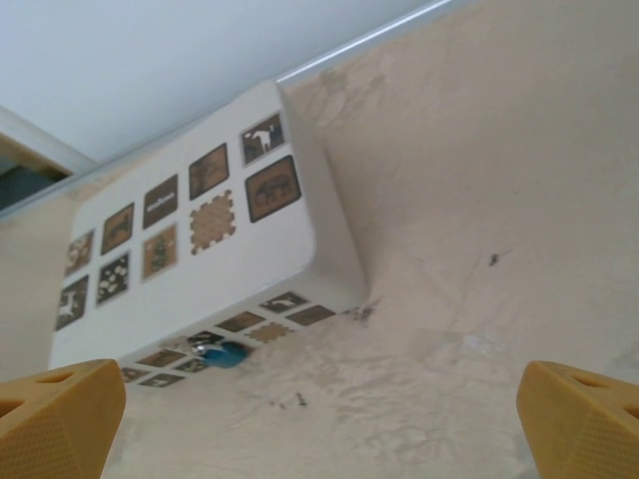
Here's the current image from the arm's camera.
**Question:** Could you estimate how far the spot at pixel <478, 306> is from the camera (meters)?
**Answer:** 0.244

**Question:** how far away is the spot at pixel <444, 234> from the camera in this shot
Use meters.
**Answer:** 0.275

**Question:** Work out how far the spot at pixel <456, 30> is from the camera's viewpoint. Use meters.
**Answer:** 0.348

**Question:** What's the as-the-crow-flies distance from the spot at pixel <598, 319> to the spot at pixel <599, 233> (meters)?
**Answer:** 0.052

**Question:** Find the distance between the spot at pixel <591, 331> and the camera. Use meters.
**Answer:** 0.210

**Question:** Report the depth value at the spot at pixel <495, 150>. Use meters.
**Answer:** 0.282

